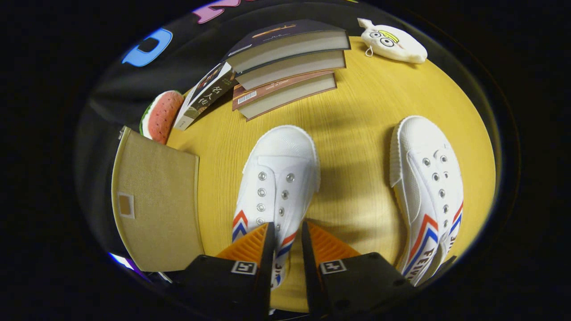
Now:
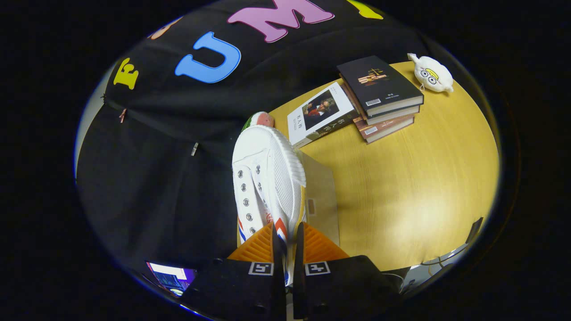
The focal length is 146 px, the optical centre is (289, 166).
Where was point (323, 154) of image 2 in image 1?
[200, 136]
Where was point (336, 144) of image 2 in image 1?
[214, 123]
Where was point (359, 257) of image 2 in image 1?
on the gripper
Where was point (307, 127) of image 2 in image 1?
[189, 103]
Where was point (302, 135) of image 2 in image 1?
[182, 113]
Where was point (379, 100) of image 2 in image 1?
[250, 45]
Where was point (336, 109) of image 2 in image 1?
[216, 76]
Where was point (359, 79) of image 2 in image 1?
[254, 35]
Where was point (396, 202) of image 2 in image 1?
hidden
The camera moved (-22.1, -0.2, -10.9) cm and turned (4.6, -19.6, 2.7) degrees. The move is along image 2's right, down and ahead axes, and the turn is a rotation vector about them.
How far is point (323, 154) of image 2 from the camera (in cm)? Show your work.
Same point in image 1: (200, 136)
Lens distortion: too large to triangulate
Depth by eye: about 48.0 cm
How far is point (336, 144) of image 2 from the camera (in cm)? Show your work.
Same point in image 1: (214, 123)
Lens distortion: too large to triangulate
Depth by eye: about 45.7 cm
